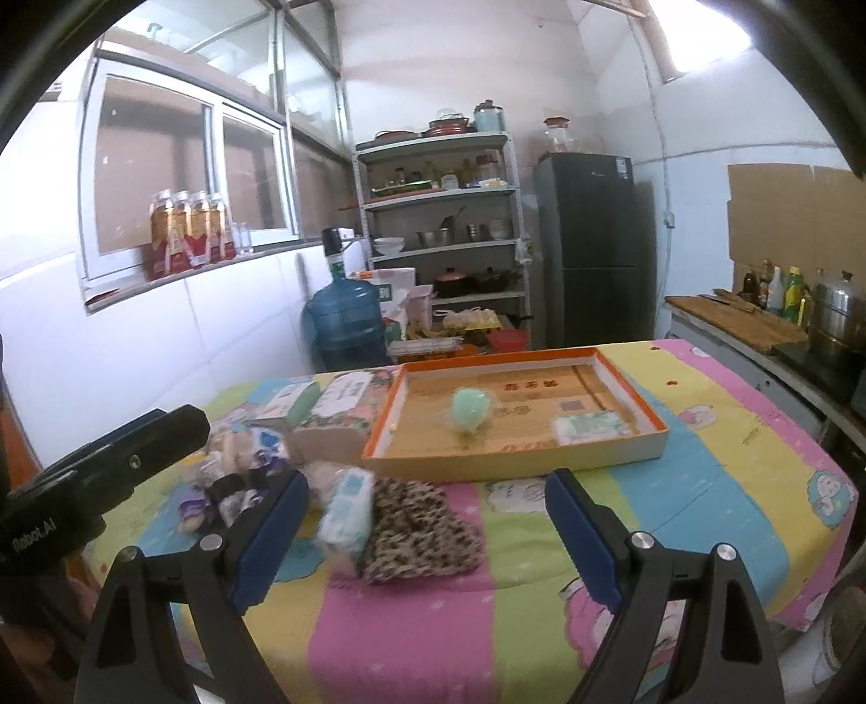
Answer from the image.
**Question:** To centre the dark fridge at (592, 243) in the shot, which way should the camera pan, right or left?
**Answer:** right

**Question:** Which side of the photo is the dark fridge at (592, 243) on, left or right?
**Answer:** right

